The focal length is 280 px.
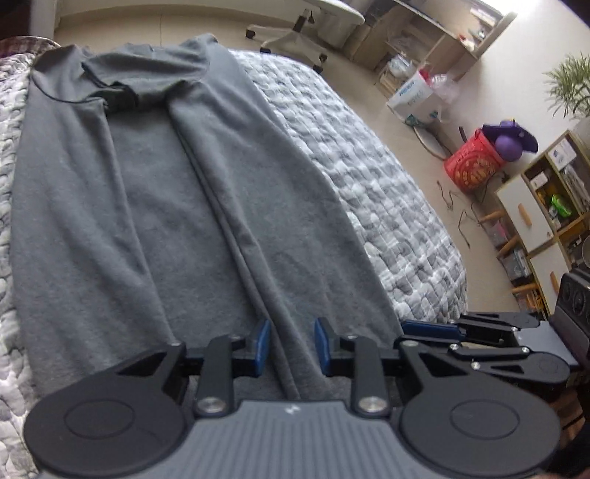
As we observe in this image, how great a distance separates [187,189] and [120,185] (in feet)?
0.177

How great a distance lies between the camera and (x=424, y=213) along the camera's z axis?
0.322 metres

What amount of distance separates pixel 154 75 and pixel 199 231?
0.213 m

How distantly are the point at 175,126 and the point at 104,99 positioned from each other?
0.281 ft

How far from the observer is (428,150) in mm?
1486

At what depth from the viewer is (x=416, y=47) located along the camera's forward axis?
1.492 metres

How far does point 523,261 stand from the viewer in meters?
1.163

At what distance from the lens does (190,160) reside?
208 mm

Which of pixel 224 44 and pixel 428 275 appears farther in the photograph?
pixel 224 44

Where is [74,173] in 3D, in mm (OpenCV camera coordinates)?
(-169, -67, 156)

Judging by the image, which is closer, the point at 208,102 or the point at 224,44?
the point at 208,102

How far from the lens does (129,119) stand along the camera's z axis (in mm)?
199

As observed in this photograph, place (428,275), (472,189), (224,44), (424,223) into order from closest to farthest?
1. (428,275)
2. (424,223)
3. (224,44)
4. (472,189)

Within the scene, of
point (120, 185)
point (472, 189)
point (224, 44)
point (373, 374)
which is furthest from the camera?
point (472, 189)

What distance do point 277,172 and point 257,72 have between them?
211 mm

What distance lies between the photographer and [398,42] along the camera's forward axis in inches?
62.13

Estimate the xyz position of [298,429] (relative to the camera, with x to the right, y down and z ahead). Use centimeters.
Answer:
(0.1, 3.7, 5.1)

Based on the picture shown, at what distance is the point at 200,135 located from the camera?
0.695 ft

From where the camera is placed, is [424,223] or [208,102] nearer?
[208,102]

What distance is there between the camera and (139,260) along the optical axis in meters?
0.157

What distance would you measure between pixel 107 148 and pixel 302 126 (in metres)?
0.213

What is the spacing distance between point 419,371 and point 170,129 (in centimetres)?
25.6

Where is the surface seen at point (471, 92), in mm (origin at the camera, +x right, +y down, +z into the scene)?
(1218, -1133, 1305)
